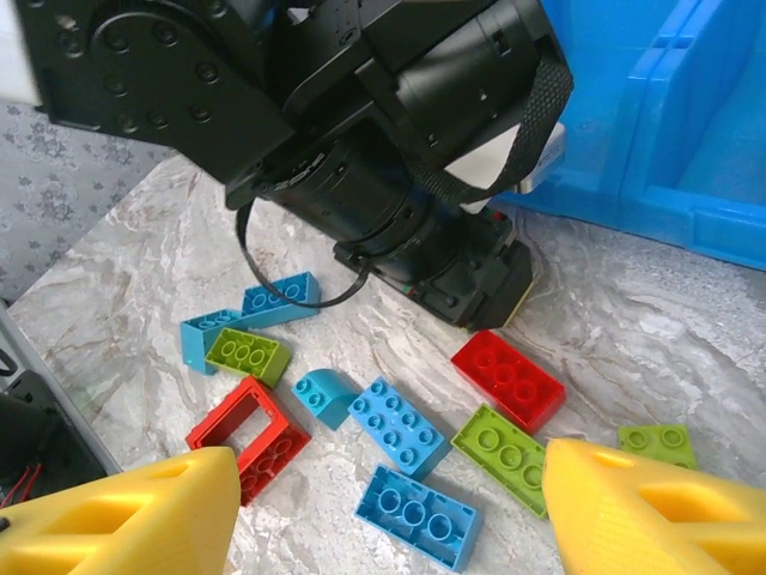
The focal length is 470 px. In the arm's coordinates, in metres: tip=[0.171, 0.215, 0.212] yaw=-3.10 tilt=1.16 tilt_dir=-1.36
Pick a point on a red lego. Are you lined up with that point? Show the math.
Red lego: at (522, 392)
Where the gripper would land, going straight down: below the image
Error right in the image ≈ 0.018 m
Error up in the image ≈ 0.093 m
Image right, in the arm's axes = (cos(yaw), sin(yaw)) = (cos(-3.10), sin(-3.10)) = (-0.999, -0.042)
Image up, in the arm's axes = (-sin(yaw), cos(yaw)) = (0.042, -0.999)
Move = error right × image right + error up × image up = 0.018 × (-0.999, -0.042) + 0.093 × (0.042, -0.999) = (-0.014, -0.094) m
Goal = tip + move = (0.171, 0.215) + (-0.014, -0.094) = (0.157, 0.121) m
Length of the move = √((-0.014)² + (-0.094)²) = 0.095 m
Lined up (within 0.02 m)? 0.095 ≥ 0.02, so no
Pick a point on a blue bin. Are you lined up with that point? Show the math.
Blue bin: at (663, 119)
Where the gripper would land, going straight down: below the image
Error right in the image ≈ 0.128 m
Error up in the image ≈ 0.200 m
Image right, in the arm's axes = (cos(yaw), sin(yaw)) = (cos(-3.10), sin(-3.10)) = (-0.999, -0.042)
Image up, in the arm's axes = (-sin(yaw), cos(yaw)) = (0.042, -0.999)
Move = error right × image right + error up × image up = 0.128 × (-0.999, -0.042) + 0.200 × (0.042, -0.999) = (-0.119, -0.205) m
Goal = tip + move = (0.171, 0.215) + (-0.119, -0.205) = (0.052, 0.010) m
Length of the move = √((-0.119)² + (-0.205)²) = 0.237 m
Lined up (within 0.02 m)? 0.237 ≥ 0.02, so no
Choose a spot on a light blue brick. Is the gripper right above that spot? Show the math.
Light blue brick: at (408, 437)
Where the gripper would land, going straight down: below the image
Error right in the image ≈ -0.054 m
Error up in the image ≈ 0.077 m
Image right, in the arm's axes = (cos(yaw), sin(yaw)) = (cos(-3.10), sin(-3.10)) = (-0.999, -0.042)
Image up, in the arm's axes = (-sin(yaw), cos(yaw)) = (0.042, -0.999)
Move = error right × image right + error up × image up = -0.054 × (-0.999, -0.042) + 0.077 × (0.042, -0.999) = (0.057, -0.075) m
Goal = tip + move = (0.171, 0.215) + (0.057, -0.075) = (0.228, 0.140) m
Length of the move = √(0.057² + (-0.075)²) = 0.094 m
Lined up (within 0.02 m)? 0.094 ≥ 0.02, so no
